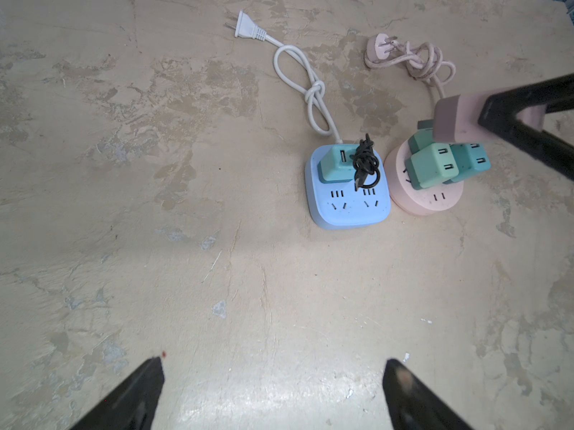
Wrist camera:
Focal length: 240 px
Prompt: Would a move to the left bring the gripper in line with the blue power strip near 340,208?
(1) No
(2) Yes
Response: 1

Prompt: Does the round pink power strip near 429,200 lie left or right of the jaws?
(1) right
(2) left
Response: 1

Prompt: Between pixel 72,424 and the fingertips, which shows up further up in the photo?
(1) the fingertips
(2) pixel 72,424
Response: 1

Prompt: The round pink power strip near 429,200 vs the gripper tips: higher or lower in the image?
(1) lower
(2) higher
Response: 2

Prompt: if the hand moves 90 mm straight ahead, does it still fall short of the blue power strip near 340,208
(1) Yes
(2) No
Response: 1

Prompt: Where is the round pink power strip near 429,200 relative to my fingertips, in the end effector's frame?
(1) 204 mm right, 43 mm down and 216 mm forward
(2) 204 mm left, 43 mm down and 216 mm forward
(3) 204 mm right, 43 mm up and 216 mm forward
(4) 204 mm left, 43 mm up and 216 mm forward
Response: 1

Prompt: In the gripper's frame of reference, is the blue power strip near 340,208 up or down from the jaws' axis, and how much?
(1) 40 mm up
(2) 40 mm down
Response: 2

